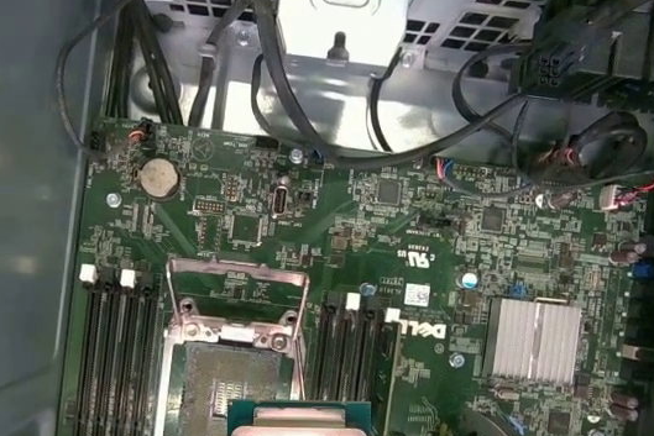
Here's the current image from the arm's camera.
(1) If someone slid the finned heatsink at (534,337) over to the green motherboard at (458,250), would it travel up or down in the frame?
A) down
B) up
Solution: B
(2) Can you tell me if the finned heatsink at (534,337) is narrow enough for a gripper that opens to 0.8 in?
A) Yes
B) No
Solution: B
